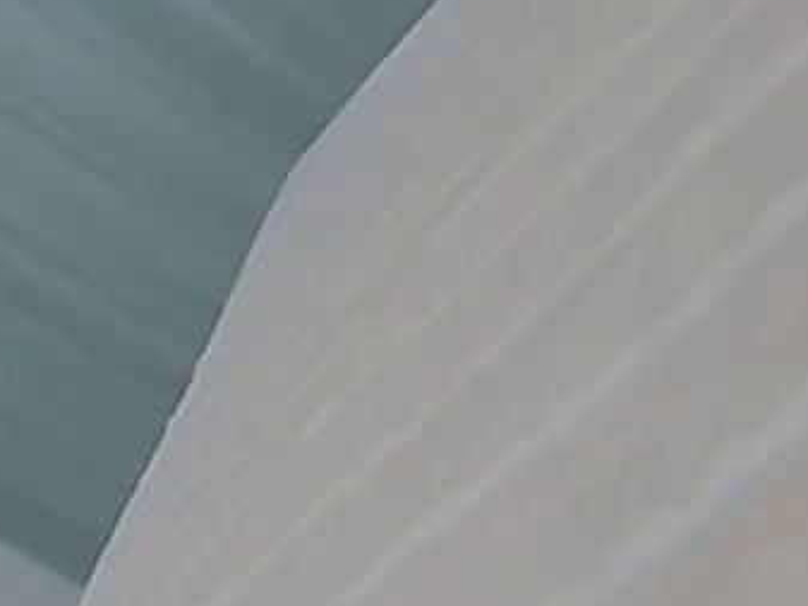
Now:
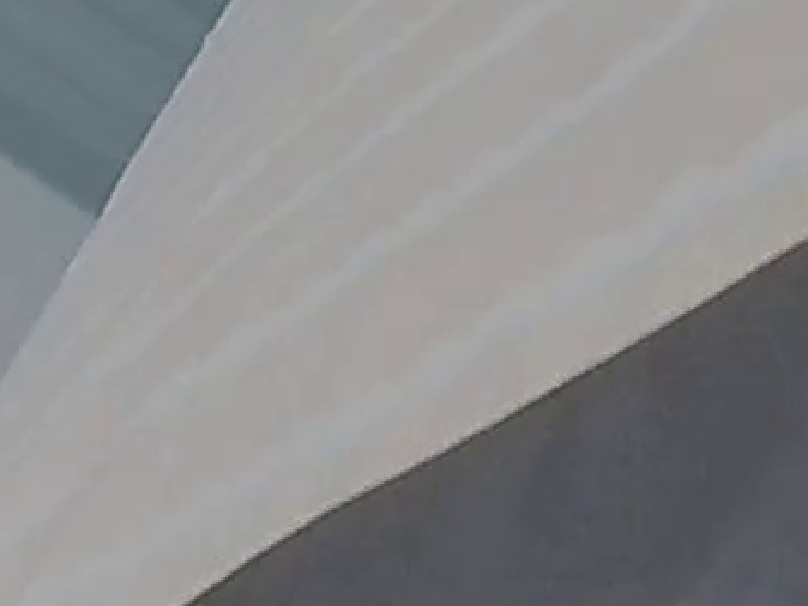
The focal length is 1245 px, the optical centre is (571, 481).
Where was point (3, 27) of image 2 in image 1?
out of view
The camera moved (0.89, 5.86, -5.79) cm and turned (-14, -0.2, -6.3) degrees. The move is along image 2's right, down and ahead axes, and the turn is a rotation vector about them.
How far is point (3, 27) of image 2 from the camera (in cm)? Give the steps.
Same point in image 1: out of view, so can't triangulate
Depth ~ 207.8 cm
